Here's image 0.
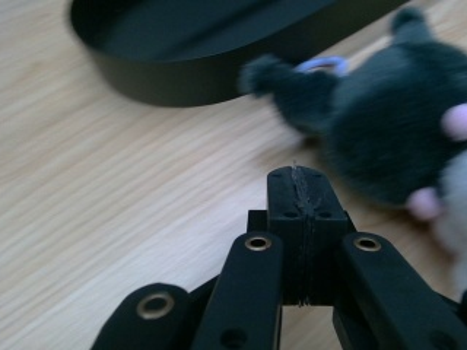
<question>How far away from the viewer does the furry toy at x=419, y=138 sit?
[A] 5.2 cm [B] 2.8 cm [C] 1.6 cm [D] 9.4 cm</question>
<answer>[D] 9.4 cm</answer>
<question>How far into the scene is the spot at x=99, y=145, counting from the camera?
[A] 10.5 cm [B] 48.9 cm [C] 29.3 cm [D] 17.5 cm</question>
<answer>[D] 17.5 cm</answer>
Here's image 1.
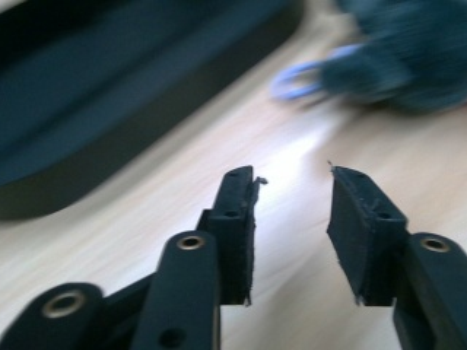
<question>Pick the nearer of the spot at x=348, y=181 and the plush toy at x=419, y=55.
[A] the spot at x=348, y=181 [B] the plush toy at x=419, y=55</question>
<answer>[A] the spot at x=348, y=181</answer>
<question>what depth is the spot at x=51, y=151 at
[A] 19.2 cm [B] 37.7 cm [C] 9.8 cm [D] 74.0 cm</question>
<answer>[A] 19.2 cm</answer>
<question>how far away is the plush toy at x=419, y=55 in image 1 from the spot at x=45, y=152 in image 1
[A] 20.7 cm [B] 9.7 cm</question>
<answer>[A] 20.7 cm</answer>
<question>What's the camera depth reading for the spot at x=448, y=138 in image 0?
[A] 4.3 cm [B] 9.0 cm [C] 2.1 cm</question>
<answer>[B] 9.0 cm</answer>
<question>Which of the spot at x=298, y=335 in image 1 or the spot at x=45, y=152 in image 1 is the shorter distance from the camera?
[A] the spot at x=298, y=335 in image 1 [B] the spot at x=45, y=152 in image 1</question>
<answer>[A] the spot at x=298, y=335 in image 1</answer>
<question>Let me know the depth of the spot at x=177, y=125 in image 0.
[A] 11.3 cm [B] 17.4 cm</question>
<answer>[B] 17.4 cm</answer>
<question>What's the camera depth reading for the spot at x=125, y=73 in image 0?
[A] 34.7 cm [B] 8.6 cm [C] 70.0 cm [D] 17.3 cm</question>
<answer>[D] 17.3 cm</answer>
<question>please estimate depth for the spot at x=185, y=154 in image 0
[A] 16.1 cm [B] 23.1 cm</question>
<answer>[A] 16.1 cm</answer>
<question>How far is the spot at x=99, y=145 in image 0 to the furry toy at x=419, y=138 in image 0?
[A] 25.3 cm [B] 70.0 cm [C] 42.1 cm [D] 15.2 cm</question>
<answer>[D] 15.2 cm</answer>
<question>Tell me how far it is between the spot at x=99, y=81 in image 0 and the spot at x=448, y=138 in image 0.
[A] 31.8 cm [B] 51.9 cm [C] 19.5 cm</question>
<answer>[C] 19.5 cm</answer>
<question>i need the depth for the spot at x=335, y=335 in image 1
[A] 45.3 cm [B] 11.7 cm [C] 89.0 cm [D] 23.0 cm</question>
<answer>[B] 11.7 cm</answer>
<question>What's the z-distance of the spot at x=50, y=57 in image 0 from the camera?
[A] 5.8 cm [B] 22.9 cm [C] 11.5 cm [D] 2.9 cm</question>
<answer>[B] 22.9 cm</answer>
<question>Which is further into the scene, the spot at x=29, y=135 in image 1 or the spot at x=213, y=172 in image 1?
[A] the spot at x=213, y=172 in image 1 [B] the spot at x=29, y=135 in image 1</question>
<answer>[B] the spot at x=29, y=135 in image 1</answer>
